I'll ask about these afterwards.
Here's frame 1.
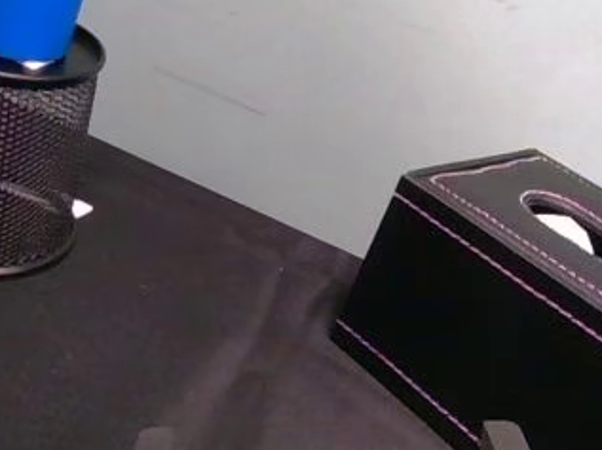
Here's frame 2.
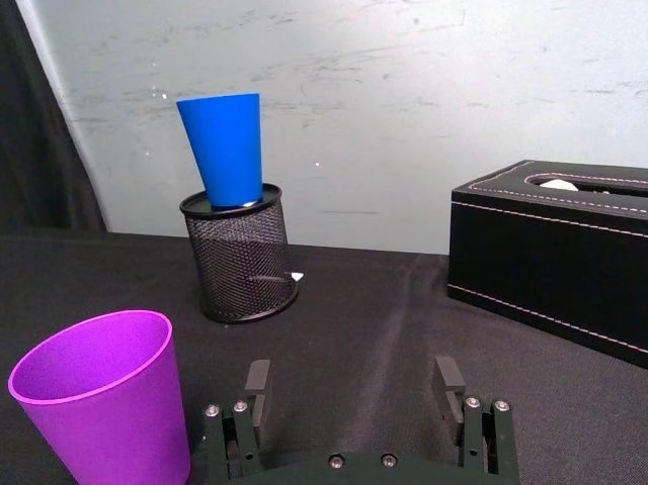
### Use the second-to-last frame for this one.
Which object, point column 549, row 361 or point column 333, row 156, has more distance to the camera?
Point column 333, row 156

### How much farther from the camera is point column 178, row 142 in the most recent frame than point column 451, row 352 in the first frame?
51.3 centimeters

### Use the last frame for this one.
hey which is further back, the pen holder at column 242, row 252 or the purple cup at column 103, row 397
The pen holder

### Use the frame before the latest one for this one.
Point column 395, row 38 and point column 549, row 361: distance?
About 42.0 centimeters

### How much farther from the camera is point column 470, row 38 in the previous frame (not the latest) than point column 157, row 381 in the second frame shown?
47.5 centimeters

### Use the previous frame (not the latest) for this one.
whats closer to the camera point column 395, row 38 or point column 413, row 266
Point column 413, row 266

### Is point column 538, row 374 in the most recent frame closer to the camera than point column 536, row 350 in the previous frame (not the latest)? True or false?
True

